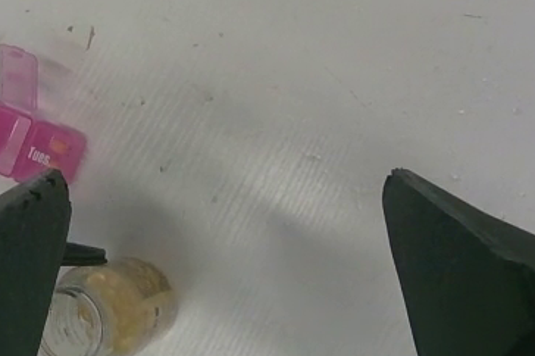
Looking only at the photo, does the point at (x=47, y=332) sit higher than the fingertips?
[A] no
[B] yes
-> [A]
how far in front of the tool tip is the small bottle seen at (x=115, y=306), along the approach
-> 1.4 cm
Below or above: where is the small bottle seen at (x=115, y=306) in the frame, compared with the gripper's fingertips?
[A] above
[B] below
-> [B]
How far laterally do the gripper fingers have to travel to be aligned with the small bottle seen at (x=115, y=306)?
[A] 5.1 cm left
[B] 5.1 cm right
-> [A]
